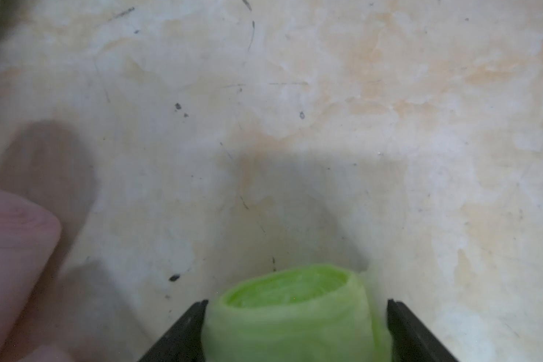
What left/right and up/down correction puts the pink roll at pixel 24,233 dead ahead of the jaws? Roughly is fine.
111 mm left, 24 mm up
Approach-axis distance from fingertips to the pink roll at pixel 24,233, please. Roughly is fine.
~15 mm
